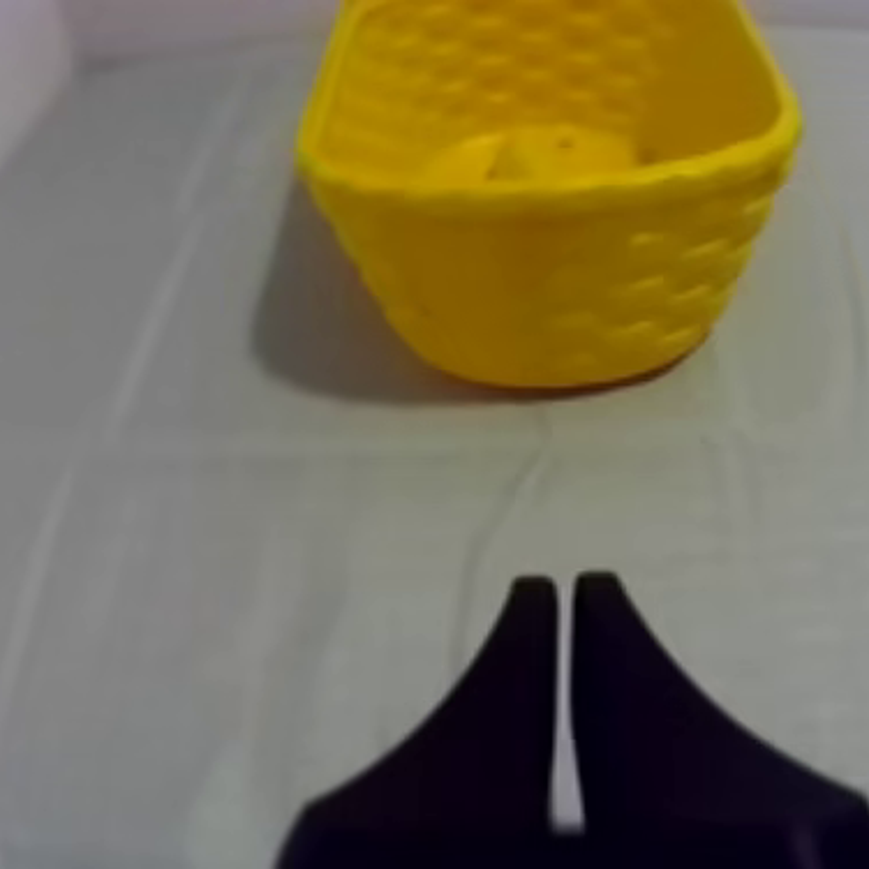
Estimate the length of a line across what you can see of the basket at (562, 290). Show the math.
Actual span ~ 17.0 cm
Opposite edges: (310, 195), (775, 195)
Span in pixels = 775 - 310 = 465 px
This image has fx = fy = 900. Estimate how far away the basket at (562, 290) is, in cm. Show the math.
Depth = focal length * actual span / span in pixels = 900 * 17.0 / 465 = 32.9 cm
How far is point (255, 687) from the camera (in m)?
0.295
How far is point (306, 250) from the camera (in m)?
0.453
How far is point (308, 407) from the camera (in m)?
0.380
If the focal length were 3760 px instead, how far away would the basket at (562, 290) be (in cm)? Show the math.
Depth = focal length * actual span / span in pixels = 3760 * 17.0 / 465 = 137.5 cm
